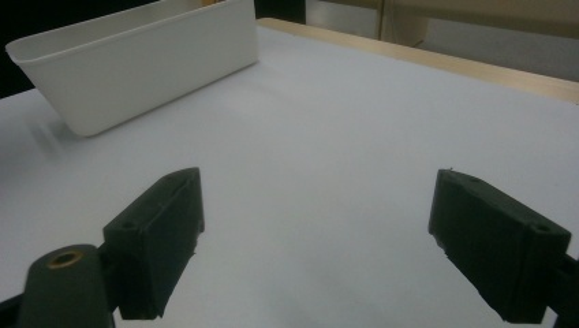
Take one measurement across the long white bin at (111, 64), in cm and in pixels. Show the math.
Physical span ≈ 25.6 cm
Edge pixels: (40, 91), (254, 33)
Span in the image = √((254 − 40)² + (91 − 33)²) = 222 px
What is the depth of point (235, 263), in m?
0.21
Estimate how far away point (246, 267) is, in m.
0.20
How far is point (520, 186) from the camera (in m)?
0.23
